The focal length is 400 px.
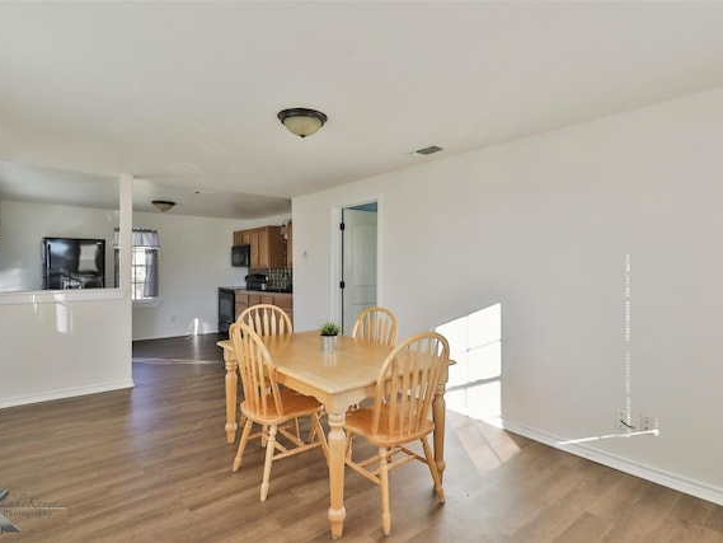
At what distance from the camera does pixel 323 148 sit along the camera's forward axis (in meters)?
3.34

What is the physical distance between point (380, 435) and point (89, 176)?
431cm

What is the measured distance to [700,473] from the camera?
225 centimetres

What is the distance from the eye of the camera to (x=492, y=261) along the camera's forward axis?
3.26 meters

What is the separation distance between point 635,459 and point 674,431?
298mm

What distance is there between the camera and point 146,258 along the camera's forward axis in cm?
714

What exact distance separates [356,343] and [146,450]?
162 centimetres

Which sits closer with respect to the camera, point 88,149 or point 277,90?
point 277,90

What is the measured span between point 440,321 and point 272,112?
224 cm

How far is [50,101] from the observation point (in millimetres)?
2426

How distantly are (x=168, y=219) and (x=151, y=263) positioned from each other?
34.4 inches

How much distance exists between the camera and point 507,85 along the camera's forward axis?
2.19 meters

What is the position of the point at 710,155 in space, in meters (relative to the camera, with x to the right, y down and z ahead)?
(1.94, -0.64, 2.21)

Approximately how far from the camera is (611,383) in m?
2.59

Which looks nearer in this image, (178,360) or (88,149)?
(88,149)

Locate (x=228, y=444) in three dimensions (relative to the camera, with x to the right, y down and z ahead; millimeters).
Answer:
(-954, 1238, 2912)

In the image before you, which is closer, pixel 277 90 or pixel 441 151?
pixel 277 90

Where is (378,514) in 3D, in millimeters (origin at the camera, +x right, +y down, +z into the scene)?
(86, 1251, 2085)

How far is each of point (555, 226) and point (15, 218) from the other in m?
7.40

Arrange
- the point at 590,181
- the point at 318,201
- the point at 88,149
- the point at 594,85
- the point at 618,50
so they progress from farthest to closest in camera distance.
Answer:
the point at 318,201 > the point at 88,149 > the point at 590,181 > the point at 594,85 > the point at 618,50

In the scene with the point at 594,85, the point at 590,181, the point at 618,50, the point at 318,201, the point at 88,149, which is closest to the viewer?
the point at 618,50

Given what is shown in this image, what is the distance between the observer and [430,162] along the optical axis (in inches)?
147

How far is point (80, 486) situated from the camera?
236 cm
